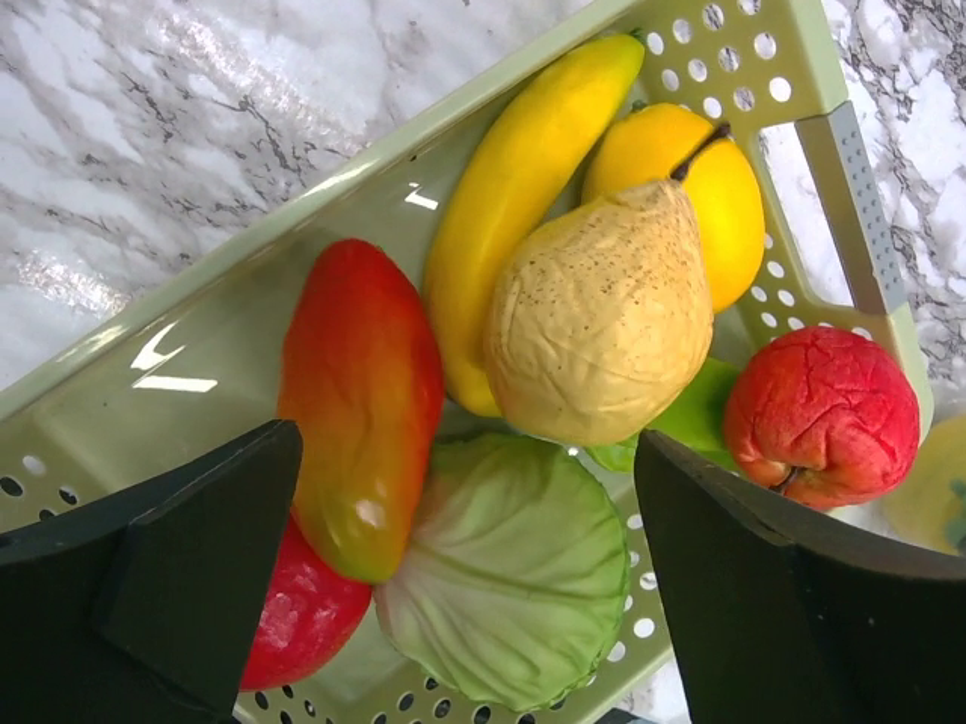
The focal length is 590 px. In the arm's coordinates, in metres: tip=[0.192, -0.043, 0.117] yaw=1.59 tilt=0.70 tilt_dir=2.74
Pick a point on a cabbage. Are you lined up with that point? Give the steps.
Cabbage: pixel (513, 573)
Going straight down, the gripper lands at: (424, 399)
Offset right in the picture ≈ 0.024 m
Offset up in the picture ≈ -0.057 m
Picture right, in the arm's axes = (cos(yaw), sin(yaw)) = (cos(1.59), sin(1.59)) = (-0.019, 1.000)
Picture up, in the arm's axes = (-sin(yaw), cos(yaw)) = (-1.000, -0.019)
Move = offset right * picture right + offset up * picture up = 0.024 * (-0.019, 1.000) + (-0.057) * (-1.000, -0.019) = (0.057, 0.025) m
Goal = tip + move = (0.192, -0.043) + (0.057, 0.025) = (0.249, -0.018) m
Distance to move = sqrt(0.057^2 + 0.025^2) = 0.062 m
Lined up (within 0.02 m)? 0.062 >= 0.02, so no
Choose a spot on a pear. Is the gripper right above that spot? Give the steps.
Pear: pixel (604, 317)
Going straight down, the gripper lands at: (424, 399)
Offset right in the picture ≈ 0.045 m
Offset up in the picture ≈ 0.028 m
Picture right, in the arm's axes = (cos(yaw), sin(yaw)) = (cos(1.59), sin(1.59)) = (-0.019, 1.000)
Picture up, in the arm's axes = (-sin(yaw), cos(yaw)) = (-1.000, -0.019)
Move = offset right * picture right + offset up * picture up = 0.045 * (-0.019, 1.000) + 0.028 * (-1.000, -0.019) = (-0.029, 0.044) m
Goal = tip + move = (0.192, -0.043) + (-0.029, 0.044) = (0.163, 0.001) m
Distance to move = sqrt((-0.029)^2 + 0.044^2) = 0.053 m
Lined up (within 0.02 m)? 0.053 >= 0.02, so no
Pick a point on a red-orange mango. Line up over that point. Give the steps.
Red-orange mango: pixel (363, 394)
Going straight down, the gripper lands at: (424, 399)
Offset right in the picture ≈ -0.020 m
Offset up in the picture ≈ 0.004 m
Picture right, in the arm's axes = (cos(yaw), sin(yaw)) = (cos(1.59), sin(1.59)) = (-0.019, 1.000)
Picture up, in the arm's axes = (-sin(yaw), cos(yaw)) = (-1.000, -0.019)
Move = offset right * picture right + offset up * picture up = -0.020 * (-0.019, 1.000) + 0.004 * (-1.000, -0.019) = (-0.004, -0.020) m
Goal = tip + move = (0.192, -0.043) + (-0.004, -0.020) = (0.188, -0.063) m
Distance to move = sqrt((-0.004)^2 + (-0.020)^2) = 0.02040 m
Lined up already (within 0.02 m)? 0.02040 >= 0.02, so no
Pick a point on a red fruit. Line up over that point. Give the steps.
Red fruit: pixel (823, 415)
Going straight down, the gripper lands at: (424, 399)
Offset right in the picture ≈ 0.134 m
Offset up in the picture ≈ -0.012 m
Picture right, in the arm's axes = (cos(yaw), sin(yaw)) = (cos(1.59), sin(1.59)) = (-0.019, 1.000)
Picture up, in the arm's axes = (-sin(yaw), cos(yaw)) = (-1.000, -0.019)
Move = offset right * picture right + offset up * picture up = 0.134 * (-0.019, 1.000) + (-0.012) * (-1.000, -0.019) = (0.009, 0.134) m
Goal = tip + move = (0.192, -0.043) + (0.009, 0.134) = (0.201, 0.091) m
Distance to move = sqrt(0.009^2 + 0.134^2) = 0.134 m
Lined up already (within 0.02 m)? 0.134 >= 0.02, so no
